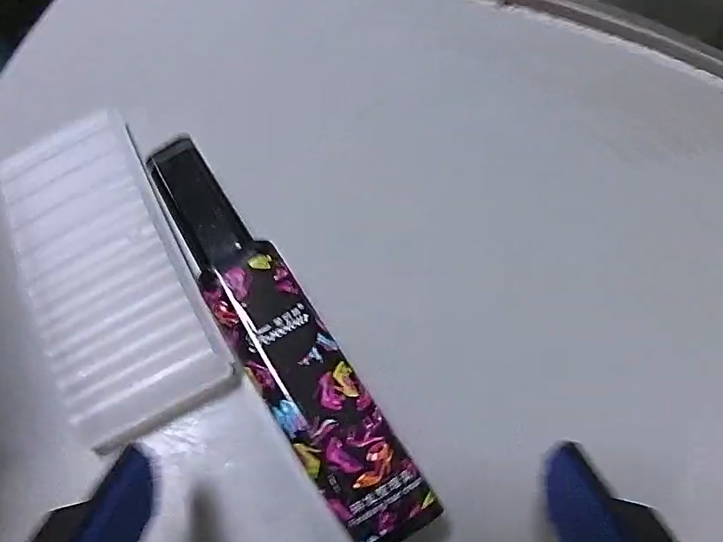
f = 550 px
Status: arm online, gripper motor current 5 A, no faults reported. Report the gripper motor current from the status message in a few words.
5 A
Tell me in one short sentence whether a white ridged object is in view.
Yes, a white ridged object is in view.
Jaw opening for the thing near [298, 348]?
To grasp the thing near [298, 348], the gripper must open about 2 centimetres.
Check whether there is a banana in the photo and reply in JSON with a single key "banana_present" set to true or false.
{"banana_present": false}
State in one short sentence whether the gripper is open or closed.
The gripper is open.
